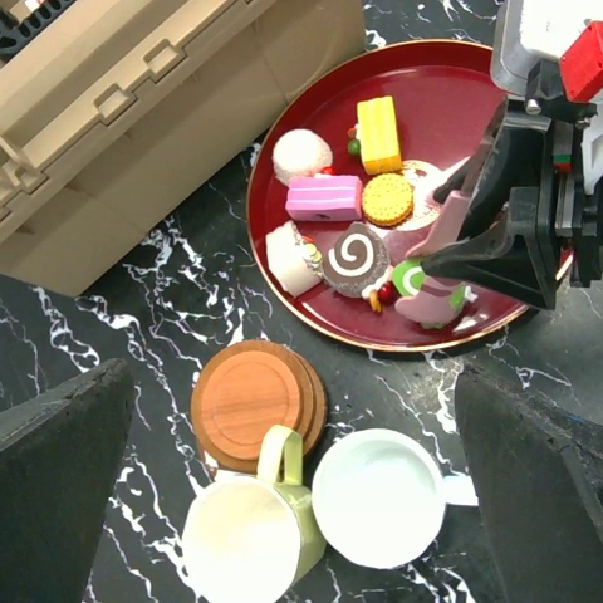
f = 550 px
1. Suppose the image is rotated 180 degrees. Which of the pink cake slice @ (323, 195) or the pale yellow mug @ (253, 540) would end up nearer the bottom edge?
The pink cake slice.
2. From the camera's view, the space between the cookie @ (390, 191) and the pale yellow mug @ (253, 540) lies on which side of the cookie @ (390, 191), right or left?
Left.
